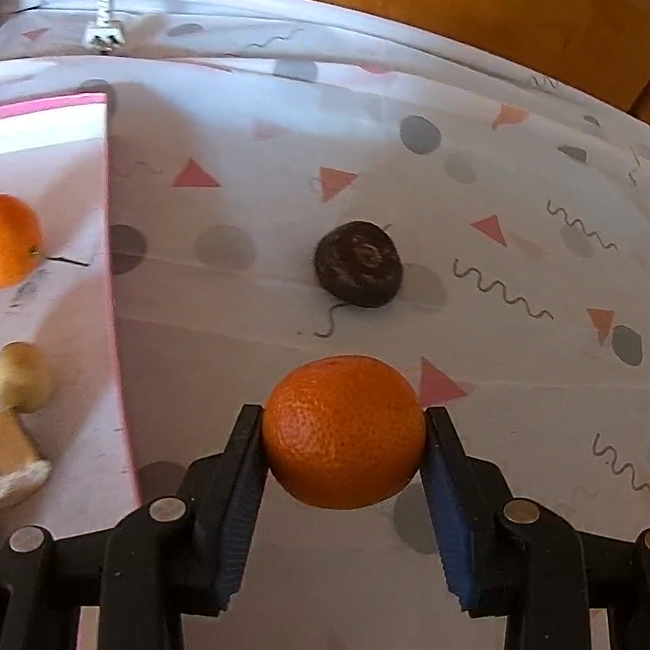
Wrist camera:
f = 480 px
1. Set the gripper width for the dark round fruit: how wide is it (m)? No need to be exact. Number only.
0.04
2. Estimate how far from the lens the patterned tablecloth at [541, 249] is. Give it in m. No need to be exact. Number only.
0.30
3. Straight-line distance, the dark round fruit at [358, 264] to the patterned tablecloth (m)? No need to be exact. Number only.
0.15
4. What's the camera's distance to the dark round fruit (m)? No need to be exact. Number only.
0.22
